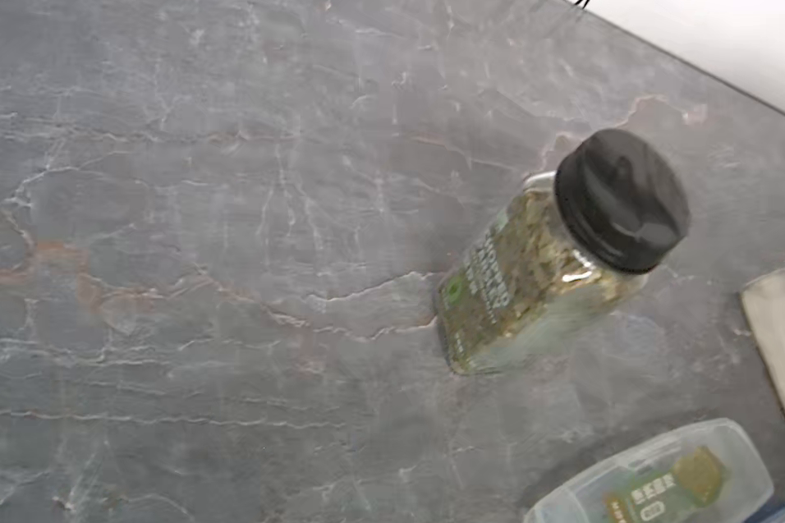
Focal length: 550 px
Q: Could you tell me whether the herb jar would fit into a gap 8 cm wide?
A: yes
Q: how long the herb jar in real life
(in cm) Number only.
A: 10.6
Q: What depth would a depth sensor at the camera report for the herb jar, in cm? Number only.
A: 15.8
